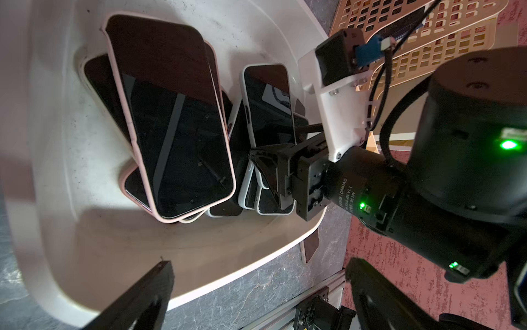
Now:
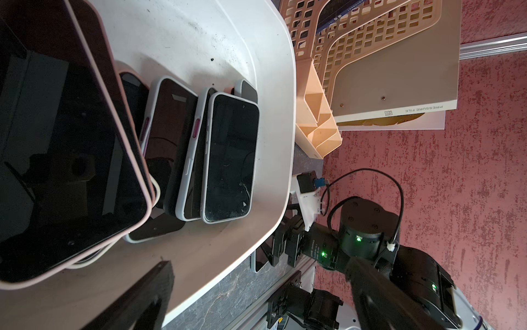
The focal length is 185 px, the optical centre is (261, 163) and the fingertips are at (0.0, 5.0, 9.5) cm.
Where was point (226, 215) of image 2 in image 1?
[274, 210]
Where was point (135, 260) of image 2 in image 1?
[207, 232]
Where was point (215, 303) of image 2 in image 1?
[253, 291]
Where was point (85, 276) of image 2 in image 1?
[178, 234]
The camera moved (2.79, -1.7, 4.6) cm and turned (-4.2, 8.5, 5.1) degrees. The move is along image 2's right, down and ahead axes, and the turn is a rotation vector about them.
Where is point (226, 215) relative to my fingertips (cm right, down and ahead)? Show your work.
In image 1: (274, 210)
Lens distortion: small
With the camera's turn undone = (274, 210) rotated by (4.2, -8.5, -5.1) degrees = (250, 196)
Parallax in x = 250 - 226 = 24 px
Pixels from centre = 250 - 261 = -11 px
Depth = (focal length * move right - pixels from centre * move ahead) / parallax = (185 * 2.79 - (-11) * 4.6) / 24 = (516.15 - (-50.6)) / 24 = 566.75 / 24 = 23.6 cm
Right of the camera ~ -4.5 cm
Down from the camera ~ 6.2 cm
Offset = (right, down, depth) - fingertips = (-4.5, 6.2, 23.6) - (0.0, 5.0, 9.5) = (-4.5, 1.2, 14.1) cm
Would closing now pinch that exact spot? no
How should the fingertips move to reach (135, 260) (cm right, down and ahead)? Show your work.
In image 1: (207, 232)
Lens distortion: small
With the camera's turn undone = (207, 232) rotated by (4.2, -8.5, -5.1) degrees = (184, 226)
Parallax in x = 184 - 135 = 49 px
Pixels from centre = 184 - 261 = -77 px
Depth = (focal length * move right - pixels from centre * move ahead) / parallax = (185 * 2.79 - (-77) * 4.6) / 49 = (516.15 - (-354.2)) / 49 = 870.35 / 49 = 17.8 cm
Right of the camera ~ -12.2 cm
Down from the camera ~ 8.8 cm
Offset = (right, down, depth) - fingertips = (-12.2, 8.8, 17.8) - (0.0, 5.0, 9.5) = (-12.2, 3.8, 8.3) cm
Would closing now pinch that exact spot? no
